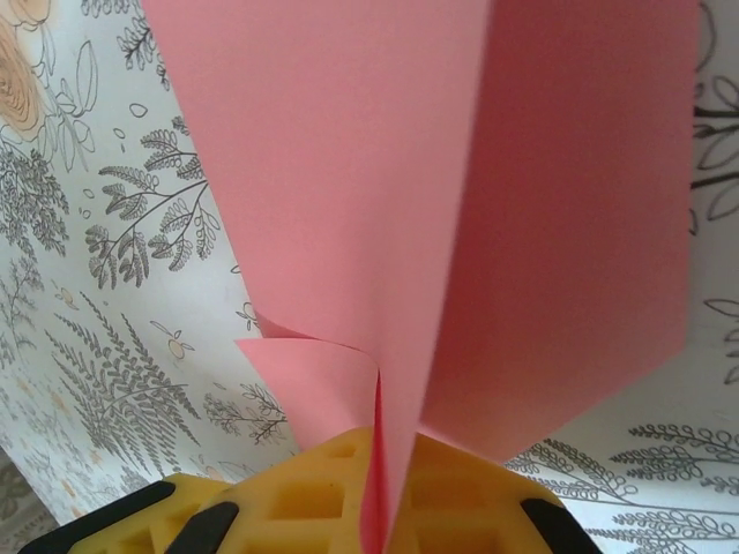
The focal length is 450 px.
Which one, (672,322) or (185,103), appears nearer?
(672,322)

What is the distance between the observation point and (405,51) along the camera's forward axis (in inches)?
2.66

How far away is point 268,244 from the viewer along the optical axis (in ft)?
0.34

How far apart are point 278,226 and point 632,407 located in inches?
3.01

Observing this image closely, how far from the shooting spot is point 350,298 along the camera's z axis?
0.320 feet

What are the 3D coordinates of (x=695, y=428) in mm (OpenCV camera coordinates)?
(51, 24, 71)

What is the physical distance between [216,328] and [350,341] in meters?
0.05

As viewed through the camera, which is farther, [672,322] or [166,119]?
[166,119]

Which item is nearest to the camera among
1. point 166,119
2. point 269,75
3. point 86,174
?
point 269,75

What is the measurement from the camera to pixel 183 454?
19.8 centimetres

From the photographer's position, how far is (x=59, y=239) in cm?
17.1

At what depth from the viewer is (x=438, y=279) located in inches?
3.19

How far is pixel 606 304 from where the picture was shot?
67 mm

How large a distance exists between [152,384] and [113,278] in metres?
0.05

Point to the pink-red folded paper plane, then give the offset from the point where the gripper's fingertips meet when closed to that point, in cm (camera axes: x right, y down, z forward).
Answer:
(462, 208), offset (1.3, -4.7, -2.1)

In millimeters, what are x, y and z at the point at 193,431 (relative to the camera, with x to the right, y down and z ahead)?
(-72, 62, 181)

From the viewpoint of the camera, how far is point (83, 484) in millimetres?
345
